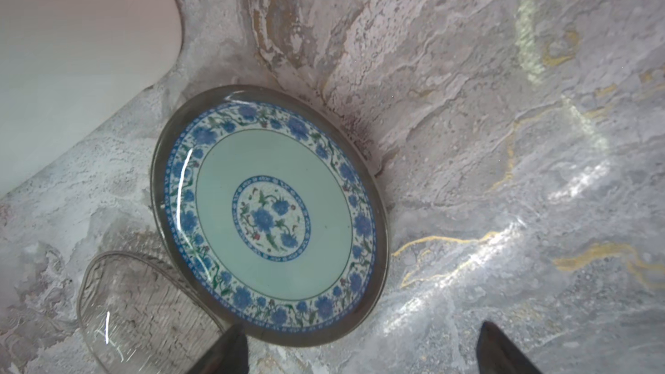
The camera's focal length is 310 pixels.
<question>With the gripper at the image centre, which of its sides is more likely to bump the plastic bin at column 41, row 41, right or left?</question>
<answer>Left</answer>
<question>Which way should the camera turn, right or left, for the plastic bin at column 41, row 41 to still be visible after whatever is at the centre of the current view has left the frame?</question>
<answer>Left</answer>
